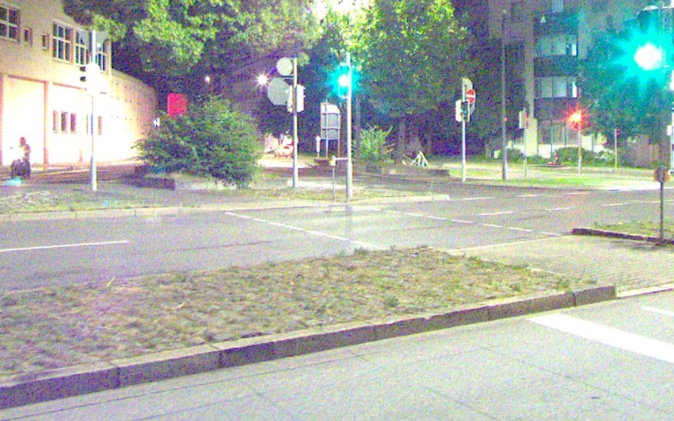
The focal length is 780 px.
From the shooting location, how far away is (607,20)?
65326mm

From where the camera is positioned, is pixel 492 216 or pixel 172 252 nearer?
pixel 172 252

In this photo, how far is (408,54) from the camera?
1567 inches

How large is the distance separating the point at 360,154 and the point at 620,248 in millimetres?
32904

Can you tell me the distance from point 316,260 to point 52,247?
3556 mm

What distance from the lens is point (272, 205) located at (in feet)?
55.2

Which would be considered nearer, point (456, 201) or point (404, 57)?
point (456, 201)

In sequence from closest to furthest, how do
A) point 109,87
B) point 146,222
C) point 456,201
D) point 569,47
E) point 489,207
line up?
1. point 146,222
2. point 489,207
3. point 456,201
4. point 109,87
5. point 569,47

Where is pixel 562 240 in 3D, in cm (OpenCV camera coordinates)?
(317, 37, 1176)

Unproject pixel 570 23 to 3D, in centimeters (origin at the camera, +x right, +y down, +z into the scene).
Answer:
(1997, -1568, 6969)

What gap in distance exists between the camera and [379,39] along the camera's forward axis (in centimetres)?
3889

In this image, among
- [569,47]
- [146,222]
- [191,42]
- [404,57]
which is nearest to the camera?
[146,222]

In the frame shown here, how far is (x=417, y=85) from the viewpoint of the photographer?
41.2m

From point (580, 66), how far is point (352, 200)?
51362 mm

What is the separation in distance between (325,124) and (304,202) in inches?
1444

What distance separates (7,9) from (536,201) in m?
34.6

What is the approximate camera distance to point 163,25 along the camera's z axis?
2106 cm

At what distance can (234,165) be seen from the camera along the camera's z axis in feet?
79.9

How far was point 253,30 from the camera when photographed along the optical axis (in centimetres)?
2407

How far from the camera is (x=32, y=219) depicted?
41.6 feet

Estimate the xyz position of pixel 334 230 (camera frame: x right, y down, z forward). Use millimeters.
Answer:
(-60, 299, 12472)

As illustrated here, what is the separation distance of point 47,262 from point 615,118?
6165 cm

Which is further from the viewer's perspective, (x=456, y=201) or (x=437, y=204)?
(x=456, y=201)
